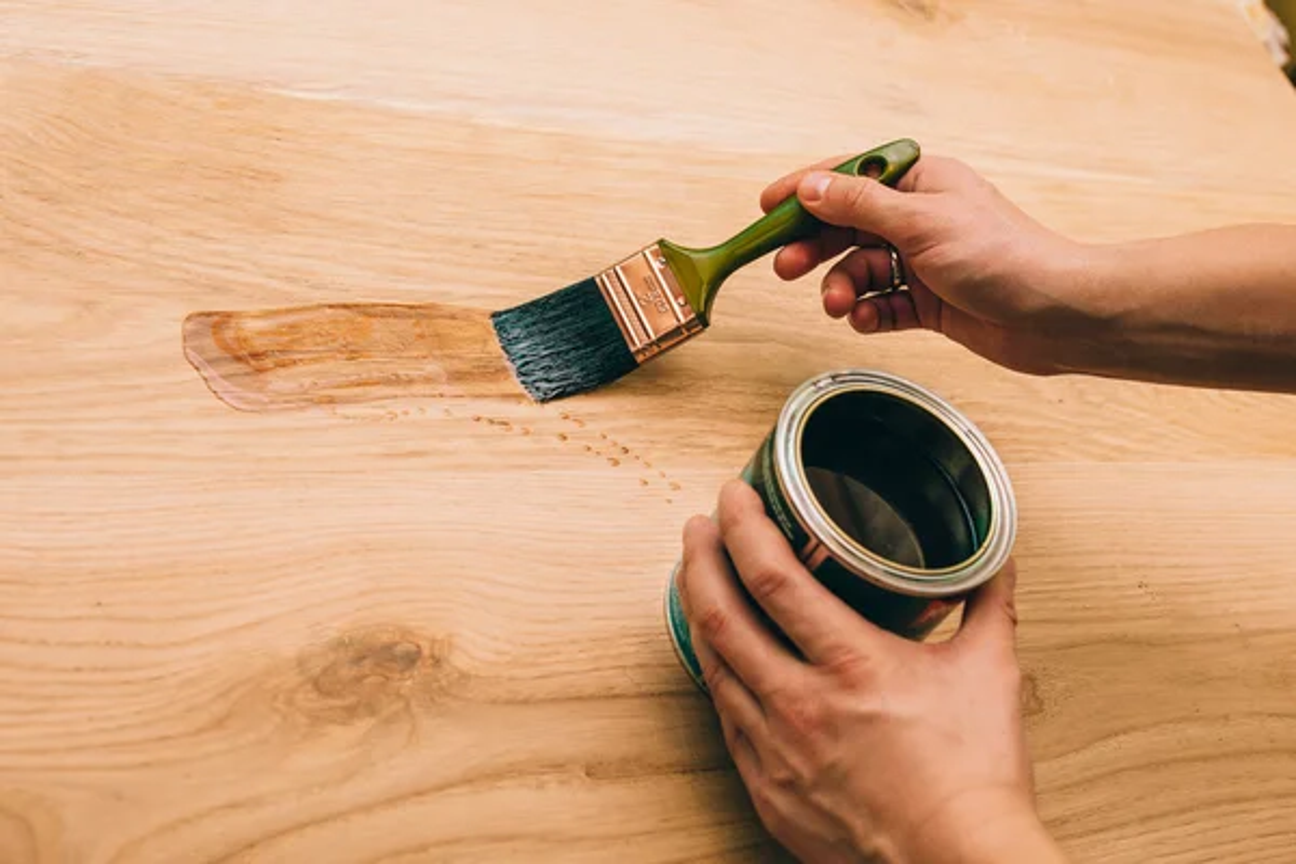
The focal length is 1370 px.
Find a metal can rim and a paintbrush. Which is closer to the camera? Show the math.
Metal can rim: pixel (856, 549), depth ~ 49.9 cm
Paintbrush: pixel (651, 299), depth ~ 65.4 cm
Compare the depths: 49.9 < 65.4
Answer: metal can rim
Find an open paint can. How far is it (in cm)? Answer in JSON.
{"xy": [878, 500], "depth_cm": 56.6}
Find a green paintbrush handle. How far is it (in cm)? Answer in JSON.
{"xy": [776, 230], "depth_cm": 66.2}
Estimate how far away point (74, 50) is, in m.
0.682
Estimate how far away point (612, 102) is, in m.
0.757
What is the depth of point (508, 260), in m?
0.694
